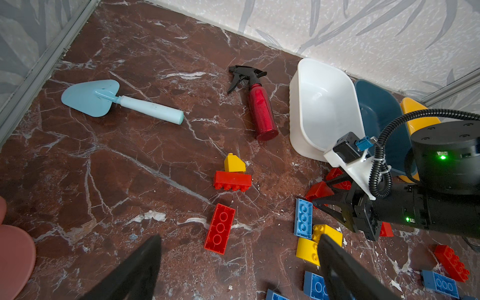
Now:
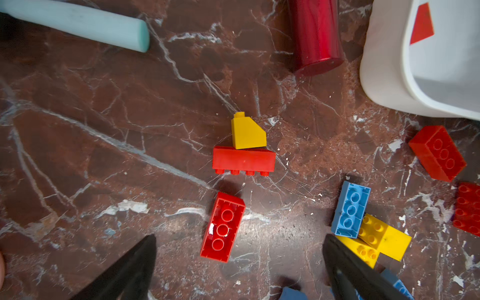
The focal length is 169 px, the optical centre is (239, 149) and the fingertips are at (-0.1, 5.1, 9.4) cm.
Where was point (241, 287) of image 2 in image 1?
[233, 293]
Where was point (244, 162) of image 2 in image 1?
[234, 179]
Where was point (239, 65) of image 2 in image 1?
[228, 134]
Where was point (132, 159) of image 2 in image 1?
[161, 181]
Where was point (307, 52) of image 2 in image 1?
[260, 127]
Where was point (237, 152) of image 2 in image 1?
[230, 173]
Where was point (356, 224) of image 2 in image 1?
[308, 229]
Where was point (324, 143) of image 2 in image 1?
[279, 177]
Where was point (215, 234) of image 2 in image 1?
[215, 230]
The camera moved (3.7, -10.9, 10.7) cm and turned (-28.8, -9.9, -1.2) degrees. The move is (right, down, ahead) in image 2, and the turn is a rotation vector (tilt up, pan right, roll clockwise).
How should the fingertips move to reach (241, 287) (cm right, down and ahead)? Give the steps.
Match in image 1: (233, 293)
Lens distortion: small
Corrected for the turn = (233, 293) rotated by (28.8, 9.9, 1.2) degrees = (259, 184)
Parallax in y = 184 - 287 = -103 px
Pixels from centre = 184 - 149 = 35 px
Depth = (focal length * move down - pixels from centre * move ahead) / parallax = (169 * (-10.9) - 35 * 10.7) / (-103) = (-1842.1 - 374.5) / (-103) = -2216.6 / (-103) = 21.5 cm
Right of the camera ~ 0.3 cm
Down from the camera ~ 16.5 cm
Offset = (right, down, depth) - fingertips = (0.3, 16.5, 21.5) - (-0.1, 5.1, 9.4) = (0.4, 11.4, 12.1) cm
If I closed now, would that point be between the fingertips? no
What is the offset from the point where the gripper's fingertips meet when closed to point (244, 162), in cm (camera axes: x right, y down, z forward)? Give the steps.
Match in image 1: (234, 179)
Lens distortion: small
Corrected for the turn = (234, 179) rotated by (28.8, 9.9, 1.2) degrees = (265, 92)
Parallax in y = 92 - 162 = -70 px
Pixels from centre = 92 - 149 = -57 px
Depth = (focal length * move down - pixels from centre * move ahead) / parallax = (169 * (-10.9) - (-57) * 10.7) / (-70) = (-1842.1 - (-609.9)) / (-70) = -1232.2 / (-70) = 17.6 cm
Right of the camera = (x - centre x) * depth / focal length = (244 - 239) * 17.6 / 169 = 0.5 cm
Down from the camera = (y - centre y) * depth / focal length = (162 - 149) * 17.6 / 169 = 1.4 cm
Offset = (right, down, depth) - fingertips = (0.5, 1.4, 17.6) - (-0.1, 5.1, 9.4) = (0.6, -3.7, 8.2) cm
If I closed now, would that point be between the fingertips? no
